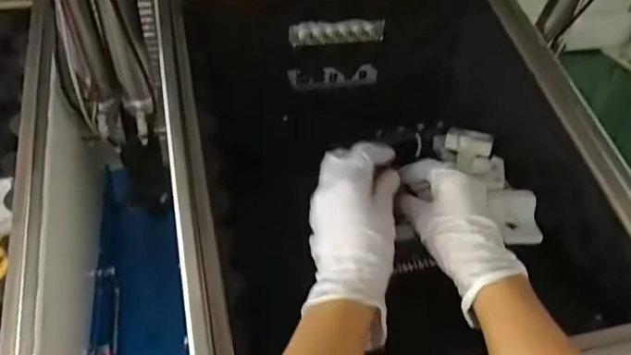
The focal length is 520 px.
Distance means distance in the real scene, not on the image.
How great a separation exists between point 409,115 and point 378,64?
7.7 cm

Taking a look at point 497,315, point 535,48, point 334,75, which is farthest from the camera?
point 334,75

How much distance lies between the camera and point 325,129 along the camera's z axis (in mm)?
671

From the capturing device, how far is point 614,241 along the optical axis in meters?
0.451

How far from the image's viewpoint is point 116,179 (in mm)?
655

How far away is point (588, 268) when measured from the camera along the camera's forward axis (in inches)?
18.91

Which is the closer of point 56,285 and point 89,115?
point 56,285

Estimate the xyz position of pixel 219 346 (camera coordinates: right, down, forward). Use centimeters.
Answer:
(-6.3, 11.1, 34.5)

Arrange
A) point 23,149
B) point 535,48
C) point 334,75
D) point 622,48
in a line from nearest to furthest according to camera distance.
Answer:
point 23,149 < point 535,48 < point 334,75 < point 622,48

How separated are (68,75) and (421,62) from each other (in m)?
0.392

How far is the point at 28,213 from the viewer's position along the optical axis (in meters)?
0.380

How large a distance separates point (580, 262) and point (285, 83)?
0.367 metres

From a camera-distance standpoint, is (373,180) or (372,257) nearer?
(372,257)

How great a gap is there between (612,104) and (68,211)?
3.256 ft

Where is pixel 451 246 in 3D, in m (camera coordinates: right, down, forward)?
(0.103, 0.052, 0.398)

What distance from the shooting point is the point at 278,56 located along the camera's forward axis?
59.3cm

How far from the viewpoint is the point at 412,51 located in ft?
2.075

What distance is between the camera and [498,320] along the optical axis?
0.347 m

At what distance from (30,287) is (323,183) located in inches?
8.59

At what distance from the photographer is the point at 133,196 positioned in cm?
65.4

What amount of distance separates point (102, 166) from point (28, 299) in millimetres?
331

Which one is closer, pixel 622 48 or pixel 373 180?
pixel 373 180

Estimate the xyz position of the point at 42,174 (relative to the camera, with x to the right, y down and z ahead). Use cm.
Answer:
(-20.9, -0.2, 40.0)
